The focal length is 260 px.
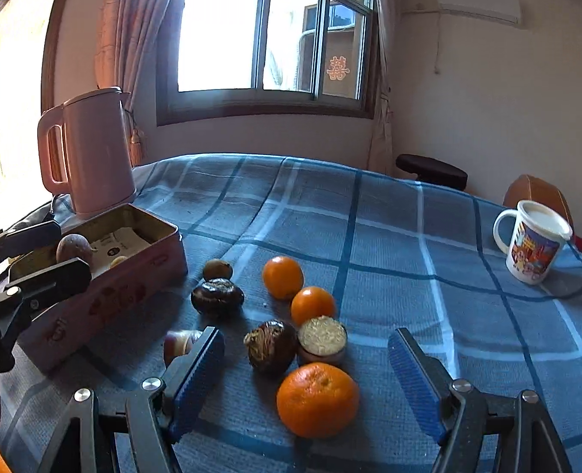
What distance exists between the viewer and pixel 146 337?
0.181 metres

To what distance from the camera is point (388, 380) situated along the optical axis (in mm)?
158

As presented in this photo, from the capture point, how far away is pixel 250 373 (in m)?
0.163

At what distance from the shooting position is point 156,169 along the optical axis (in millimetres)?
491

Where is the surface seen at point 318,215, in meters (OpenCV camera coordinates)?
(0.039, -0.030, 0.371)

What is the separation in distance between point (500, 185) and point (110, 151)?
2496mm

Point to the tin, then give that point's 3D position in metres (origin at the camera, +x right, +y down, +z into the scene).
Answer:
[131,282], at (-0.144, 0.038, 0.202)

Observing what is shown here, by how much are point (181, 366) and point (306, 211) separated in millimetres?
315

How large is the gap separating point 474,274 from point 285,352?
269 millimetres

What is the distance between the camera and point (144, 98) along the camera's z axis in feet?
2.978

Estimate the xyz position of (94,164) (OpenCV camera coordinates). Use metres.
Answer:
(-0.343, -0.134, 0.355)

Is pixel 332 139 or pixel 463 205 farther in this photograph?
pixel 332 139

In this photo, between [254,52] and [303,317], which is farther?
[254,52]

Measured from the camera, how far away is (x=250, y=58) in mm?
1279

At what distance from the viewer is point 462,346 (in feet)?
0.577

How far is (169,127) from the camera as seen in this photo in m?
1.062

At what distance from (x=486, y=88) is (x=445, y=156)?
79.4 cm

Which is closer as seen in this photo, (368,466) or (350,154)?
(368,466)
